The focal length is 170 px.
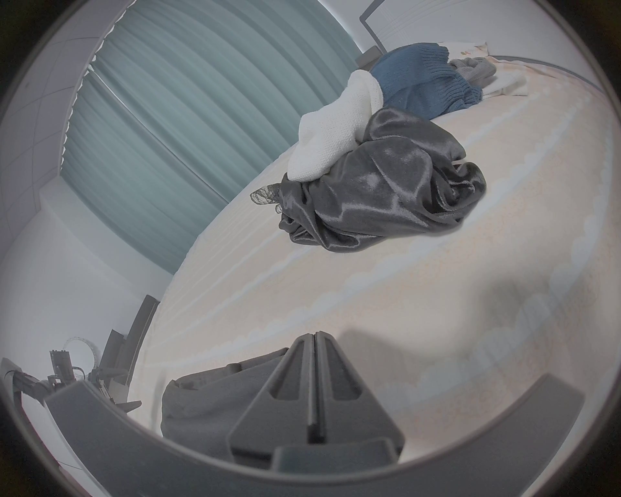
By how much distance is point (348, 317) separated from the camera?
11.0 cm

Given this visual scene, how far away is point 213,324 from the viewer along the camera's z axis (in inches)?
8.91

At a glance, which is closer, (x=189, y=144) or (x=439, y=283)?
(x=439, y=283)

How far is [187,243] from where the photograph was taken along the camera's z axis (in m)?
1.752

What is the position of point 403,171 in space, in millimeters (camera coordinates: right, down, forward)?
(59, -49, 92)

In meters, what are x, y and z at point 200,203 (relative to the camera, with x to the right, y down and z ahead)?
(-1.088, -0.450, 1.461)

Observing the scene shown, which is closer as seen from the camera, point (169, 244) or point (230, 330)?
point (230, 330)

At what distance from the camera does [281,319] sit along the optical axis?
0.147 m

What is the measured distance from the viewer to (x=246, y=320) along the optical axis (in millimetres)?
179

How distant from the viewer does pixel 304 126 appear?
0.177 m

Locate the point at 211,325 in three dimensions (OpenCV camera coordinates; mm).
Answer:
(-155, 120, 228)

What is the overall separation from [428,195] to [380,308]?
0.076 m

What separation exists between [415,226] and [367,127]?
10.3 cm

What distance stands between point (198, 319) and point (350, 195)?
33.8 cm

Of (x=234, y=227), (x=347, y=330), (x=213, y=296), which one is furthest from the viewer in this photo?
(x=234, y=227)

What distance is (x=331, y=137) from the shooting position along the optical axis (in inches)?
6.23

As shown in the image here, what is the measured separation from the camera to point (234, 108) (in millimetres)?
979

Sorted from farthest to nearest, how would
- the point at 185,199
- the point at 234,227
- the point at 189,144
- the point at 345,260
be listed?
the point at 185,199, the point at 189,144, the point at 234,227, the point at 345,260

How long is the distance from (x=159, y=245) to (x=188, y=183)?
1.049 meters

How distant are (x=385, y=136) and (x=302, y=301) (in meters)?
0.155

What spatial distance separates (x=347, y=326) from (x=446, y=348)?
6.2 centimetres

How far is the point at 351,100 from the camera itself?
14.2 centimetres
